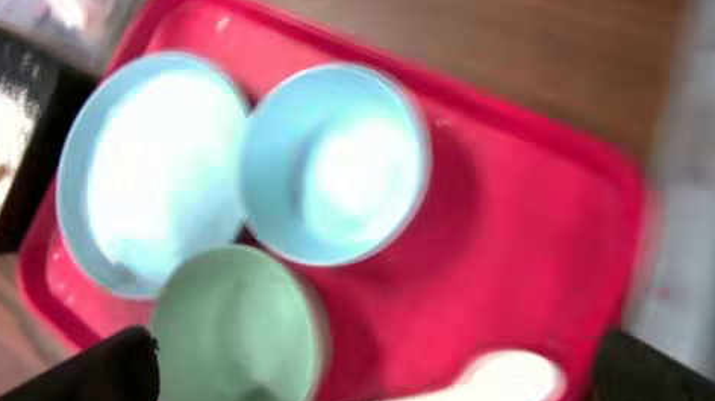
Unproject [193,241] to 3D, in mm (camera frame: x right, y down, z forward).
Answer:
(-122, 30, 371)

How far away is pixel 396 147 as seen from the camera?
324 mm

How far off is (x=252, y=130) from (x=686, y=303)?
249 mm

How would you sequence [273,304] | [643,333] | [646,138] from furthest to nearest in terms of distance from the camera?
1. [273,304]
2. [646,138]
3. [643,333]

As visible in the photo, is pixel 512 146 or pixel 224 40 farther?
pixel 224 40

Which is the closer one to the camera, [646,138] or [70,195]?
[646,138]

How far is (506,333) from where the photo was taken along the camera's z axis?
28.8 cm

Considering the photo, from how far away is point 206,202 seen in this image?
371 millimetres

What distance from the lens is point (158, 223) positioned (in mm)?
386

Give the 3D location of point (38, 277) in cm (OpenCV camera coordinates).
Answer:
(-26.7, 6.4, 42.3)

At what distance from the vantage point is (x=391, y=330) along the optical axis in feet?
1.03

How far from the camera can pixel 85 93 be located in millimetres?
425

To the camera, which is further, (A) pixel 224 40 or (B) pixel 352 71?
(A) pixel 224 40

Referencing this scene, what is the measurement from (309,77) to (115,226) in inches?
8.29

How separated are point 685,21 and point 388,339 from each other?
0.851 ft

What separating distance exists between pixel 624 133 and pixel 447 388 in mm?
181

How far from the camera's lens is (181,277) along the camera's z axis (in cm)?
32.4

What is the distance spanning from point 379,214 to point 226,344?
0.14 meters

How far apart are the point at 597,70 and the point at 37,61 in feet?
1.51

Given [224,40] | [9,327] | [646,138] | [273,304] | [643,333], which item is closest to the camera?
[643,333]

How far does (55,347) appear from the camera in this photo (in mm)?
415

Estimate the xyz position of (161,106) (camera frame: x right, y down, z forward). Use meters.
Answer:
(-0.158, -0.076, 0.397)

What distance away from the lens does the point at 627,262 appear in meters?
0.27
